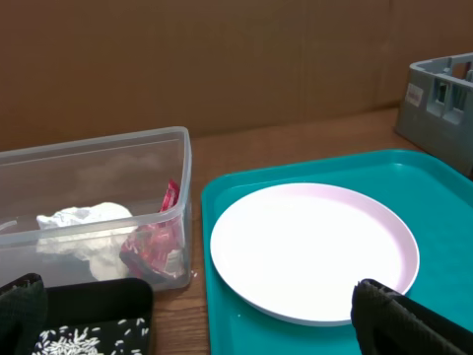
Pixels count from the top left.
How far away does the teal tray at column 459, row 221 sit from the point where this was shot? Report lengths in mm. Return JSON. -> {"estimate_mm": 325}
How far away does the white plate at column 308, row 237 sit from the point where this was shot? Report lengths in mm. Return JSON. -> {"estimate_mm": 332}
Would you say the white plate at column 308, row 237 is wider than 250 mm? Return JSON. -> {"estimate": false}
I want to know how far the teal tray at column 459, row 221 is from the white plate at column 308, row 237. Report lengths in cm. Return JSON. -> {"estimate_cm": 15.4}
